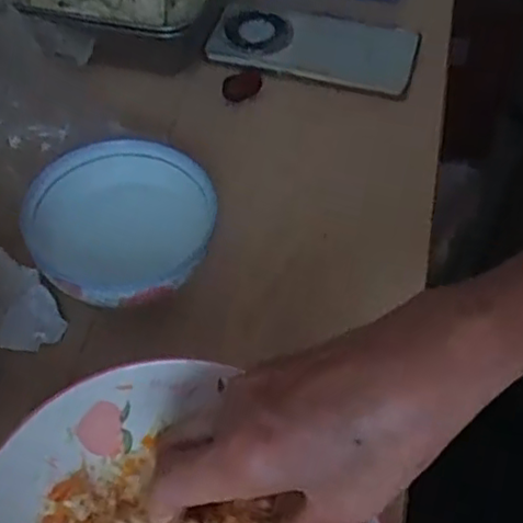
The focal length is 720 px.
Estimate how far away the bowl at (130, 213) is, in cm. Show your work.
Endpoints: (19, 220), (216, 220)
Real size ~ 11.9 cm
Apparent size = 216 - 19 = 197 px
Depth = focal length * real size / apparent size = 720 * 11.9 / 197 = 43.5 cm
